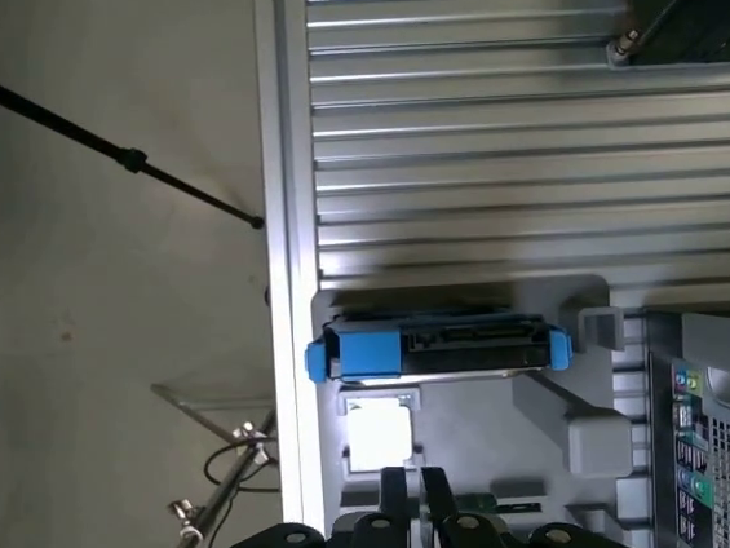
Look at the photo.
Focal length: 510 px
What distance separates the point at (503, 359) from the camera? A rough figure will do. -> 22 centimetres
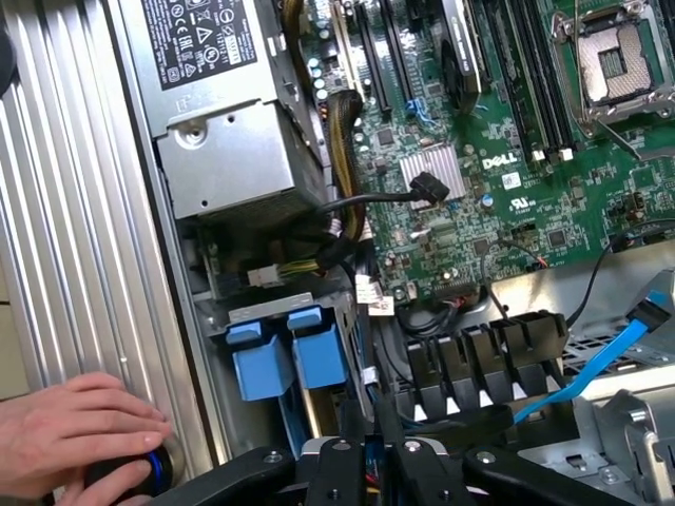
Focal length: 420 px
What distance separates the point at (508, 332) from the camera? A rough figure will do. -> 26 centimetres
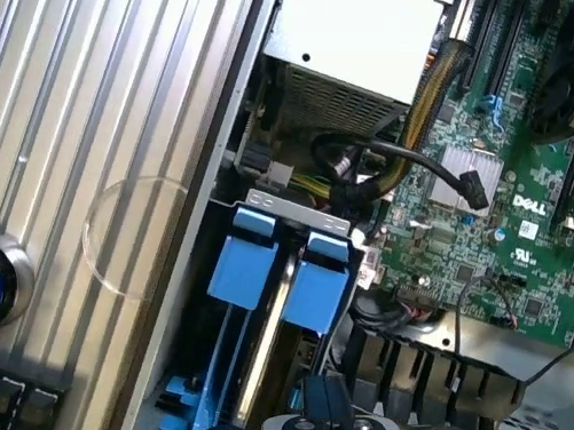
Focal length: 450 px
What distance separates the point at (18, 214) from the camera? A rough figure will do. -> 34 centimetres
